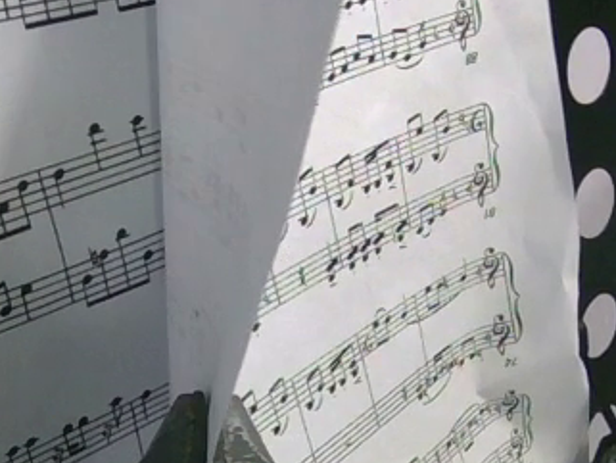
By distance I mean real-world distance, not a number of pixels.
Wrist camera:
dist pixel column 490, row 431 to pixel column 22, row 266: 6.3 inches
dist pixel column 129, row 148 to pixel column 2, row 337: 1.7 inches
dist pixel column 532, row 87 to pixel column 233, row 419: 6.0 inches
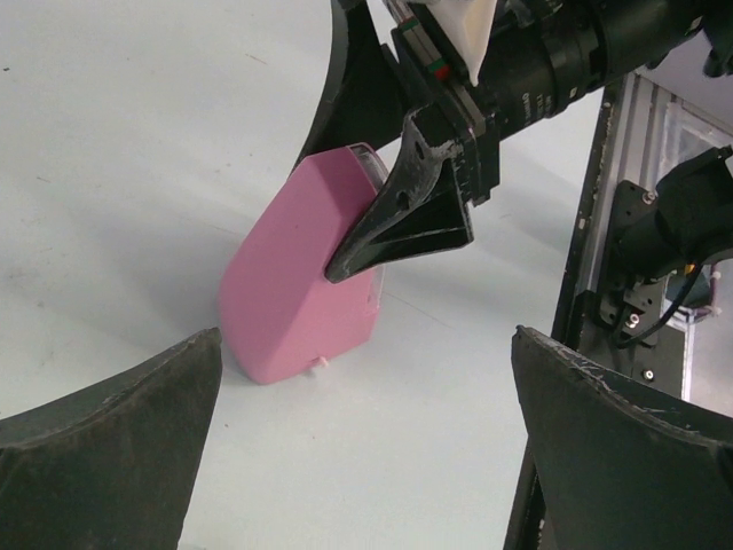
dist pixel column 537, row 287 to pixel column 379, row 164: 11.6 inches
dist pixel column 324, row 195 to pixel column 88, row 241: 9.9 inches
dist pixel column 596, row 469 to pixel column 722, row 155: 17.2 inches
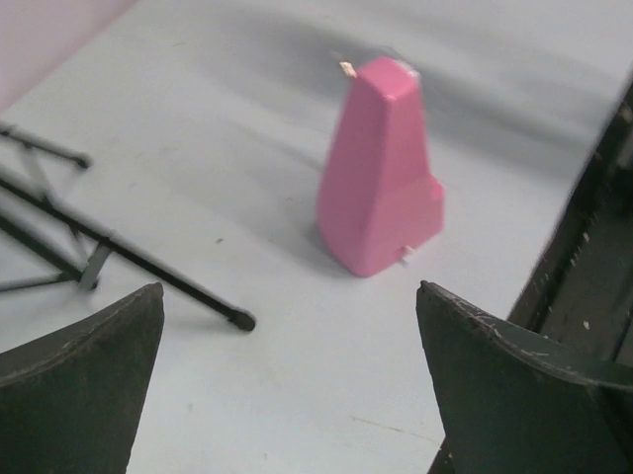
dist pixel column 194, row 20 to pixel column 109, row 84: 6.6 inches
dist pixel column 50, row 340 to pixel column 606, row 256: 18.2 inches
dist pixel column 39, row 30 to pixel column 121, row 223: 13.8 inches
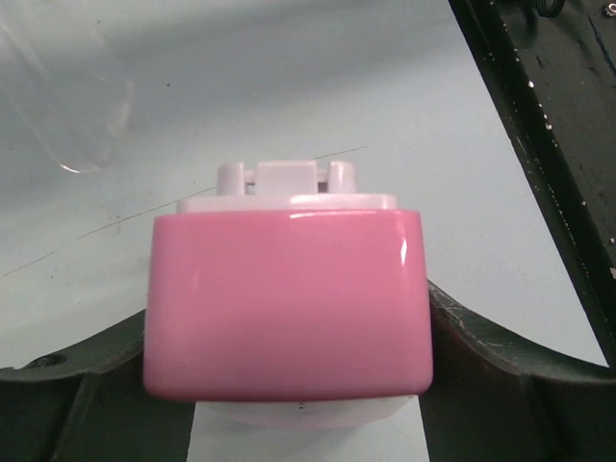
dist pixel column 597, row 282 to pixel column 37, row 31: 16.0 inches
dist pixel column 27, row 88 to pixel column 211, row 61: 4.8 inches
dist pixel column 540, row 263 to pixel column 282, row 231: 9.1 inches
